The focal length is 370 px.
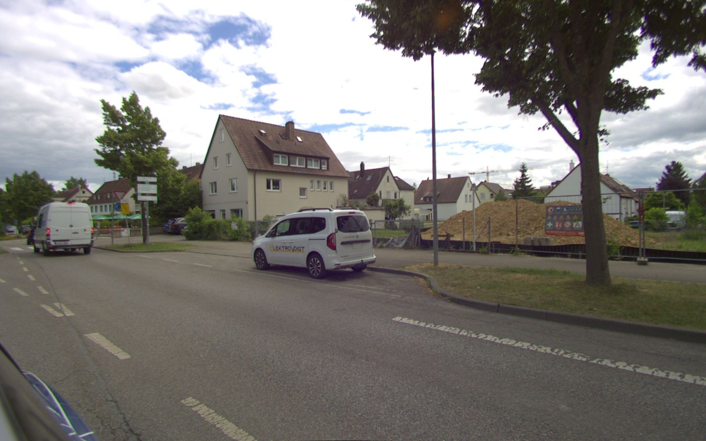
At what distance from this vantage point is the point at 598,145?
21.2 ft

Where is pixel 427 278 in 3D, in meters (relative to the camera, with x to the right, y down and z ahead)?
(1.95, 1.42, 9.03)

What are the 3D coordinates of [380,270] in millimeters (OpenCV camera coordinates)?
(960, 1457, 10734)

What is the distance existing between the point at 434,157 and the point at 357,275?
3.84m

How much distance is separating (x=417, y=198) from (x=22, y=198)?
6710 centimetres

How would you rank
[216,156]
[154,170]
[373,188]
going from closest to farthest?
[154,170] < [216,156] < [373,188]

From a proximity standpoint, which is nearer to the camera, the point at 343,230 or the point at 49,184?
the point at 343,230

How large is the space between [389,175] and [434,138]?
148ft

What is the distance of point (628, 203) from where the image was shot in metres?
59.6

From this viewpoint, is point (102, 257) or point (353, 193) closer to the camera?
point (102, 257)

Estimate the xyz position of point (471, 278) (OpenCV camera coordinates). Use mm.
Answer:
(2844, 1324, 8392)

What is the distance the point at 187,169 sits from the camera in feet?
240

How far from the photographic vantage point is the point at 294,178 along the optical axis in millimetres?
40310

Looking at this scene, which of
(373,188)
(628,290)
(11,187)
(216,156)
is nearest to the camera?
(628,290)

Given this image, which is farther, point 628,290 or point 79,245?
point 79,245

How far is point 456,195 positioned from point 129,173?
56.1 metres

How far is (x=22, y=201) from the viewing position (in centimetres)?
5917

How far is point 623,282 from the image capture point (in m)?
6.63

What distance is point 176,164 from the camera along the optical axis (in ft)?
81.2

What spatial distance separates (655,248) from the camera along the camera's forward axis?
18.9m

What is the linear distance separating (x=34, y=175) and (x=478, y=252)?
74.4 m

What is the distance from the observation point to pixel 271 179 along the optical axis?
38.3 meters

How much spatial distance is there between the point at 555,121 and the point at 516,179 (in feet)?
232
